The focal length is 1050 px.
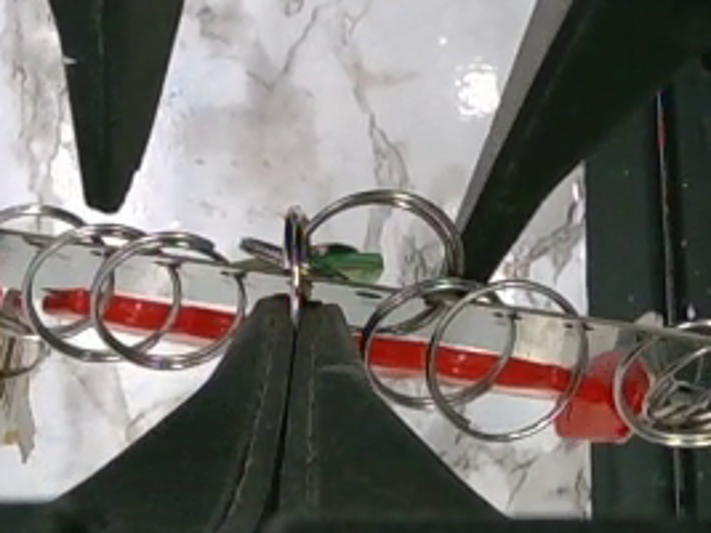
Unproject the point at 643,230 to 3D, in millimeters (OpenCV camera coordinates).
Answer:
(109, -14, 396)

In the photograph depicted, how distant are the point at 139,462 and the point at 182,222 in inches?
11.34

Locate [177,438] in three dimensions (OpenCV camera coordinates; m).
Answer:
(-0.016, 0.016, 0.096)

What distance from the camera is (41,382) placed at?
1.168 feet

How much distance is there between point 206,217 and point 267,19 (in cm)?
8.1

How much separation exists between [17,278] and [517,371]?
7.7cm

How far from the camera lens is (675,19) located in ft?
0.38

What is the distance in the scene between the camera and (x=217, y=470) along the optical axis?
0.288ft

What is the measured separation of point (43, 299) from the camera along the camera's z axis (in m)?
0.16

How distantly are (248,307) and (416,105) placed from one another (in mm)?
251

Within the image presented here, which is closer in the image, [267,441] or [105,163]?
[267,441]

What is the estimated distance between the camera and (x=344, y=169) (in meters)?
0.38

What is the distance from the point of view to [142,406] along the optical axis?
0.36m

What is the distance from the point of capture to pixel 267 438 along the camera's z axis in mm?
96

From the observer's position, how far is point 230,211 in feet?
1.23

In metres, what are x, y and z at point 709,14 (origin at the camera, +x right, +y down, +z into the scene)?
(0.040, -0.028, 0.116)

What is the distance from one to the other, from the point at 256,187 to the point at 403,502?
304 mm

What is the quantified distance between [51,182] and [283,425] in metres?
0.29

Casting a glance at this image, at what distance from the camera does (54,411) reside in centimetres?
35.5

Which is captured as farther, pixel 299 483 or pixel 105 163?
pixel 105 163
